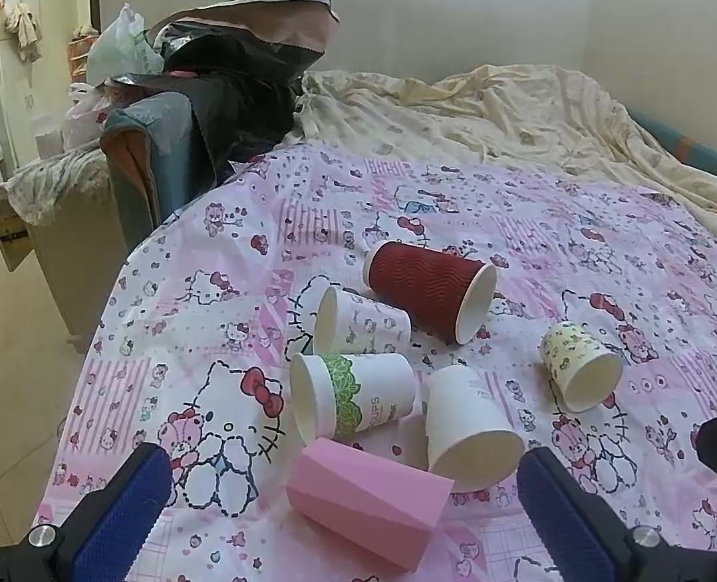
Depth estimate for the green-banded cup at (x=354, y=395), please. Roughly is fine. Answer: about 11 in
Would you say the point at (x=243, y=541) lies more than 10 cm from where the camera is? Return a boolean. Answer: true
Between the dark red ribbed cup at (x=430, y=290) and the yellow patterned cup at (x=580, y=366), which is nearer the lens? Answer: the yellow patterned cup
